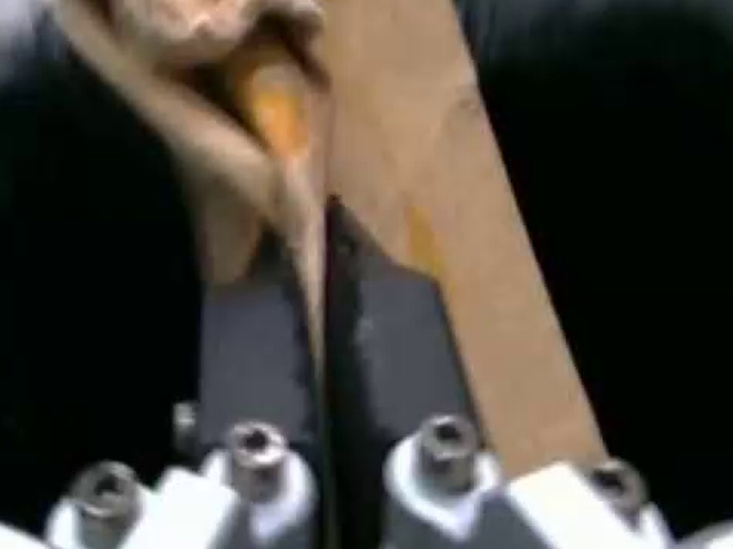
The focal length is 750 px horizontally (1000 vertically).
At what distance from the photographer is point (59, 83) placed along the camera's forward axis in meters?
0.156

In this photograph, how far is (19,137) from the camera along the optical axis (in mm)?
155

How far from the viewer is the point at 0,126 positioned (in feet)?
0.504

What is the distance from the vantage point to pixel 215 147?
4.78 inches

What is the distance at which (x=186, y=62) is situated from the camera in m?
0.124
